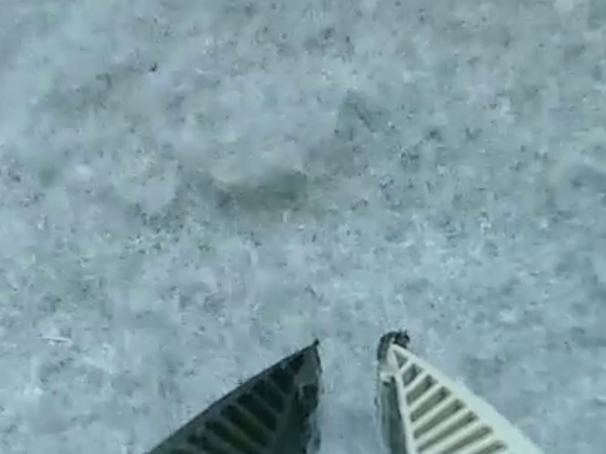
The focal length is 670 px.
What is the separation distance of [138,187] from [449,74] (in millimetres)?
72

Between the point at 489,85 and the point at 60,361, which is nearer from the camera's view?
the point at 489,85

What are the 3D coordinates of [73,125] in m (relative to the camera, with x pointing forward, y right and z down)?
(0.159, -0.053, -0.023)

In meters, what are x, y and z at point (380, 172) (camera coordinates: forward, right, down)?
(0.136, 0.016, -0.011)

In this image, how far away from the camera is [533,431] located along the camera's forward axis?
0.12m

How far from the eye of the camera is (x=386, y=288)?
5.27 inches

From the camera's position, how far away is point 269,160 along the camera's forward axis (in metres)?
0.14

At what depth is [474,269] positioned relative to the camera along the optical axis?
5.08 inches

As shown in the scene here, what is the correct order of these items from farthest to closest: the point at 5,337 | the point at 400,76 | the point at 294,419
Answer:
the point at 5,337
the point at 400,76
the point at 294,419

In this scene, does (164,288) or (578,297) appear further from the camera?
(164,288)

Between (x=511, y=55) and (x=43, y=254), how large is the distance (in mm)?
112

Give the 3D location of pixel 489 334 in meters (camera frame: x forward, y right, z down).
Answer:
(0.127, 0.036, 0.021)

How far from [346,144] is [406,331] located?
40 mm

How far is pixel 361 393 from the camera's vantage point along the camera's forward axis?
5.25 inches

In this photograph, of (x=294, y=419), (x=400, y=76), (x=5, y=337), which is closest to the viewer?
(x=294, y=419)

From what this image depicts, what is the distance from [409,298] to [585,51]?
57mm

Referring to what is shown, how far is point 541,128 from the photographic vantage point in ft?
0.42

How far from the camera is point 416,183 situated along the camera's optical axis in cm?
13.4

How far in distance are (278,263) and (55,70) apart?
0.234 ft

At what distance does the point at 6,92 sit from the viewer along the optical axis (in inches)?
6.53

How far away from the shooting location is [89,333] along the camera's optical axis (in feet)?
0.51

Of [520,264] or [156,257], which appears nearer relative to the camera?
[520,264]
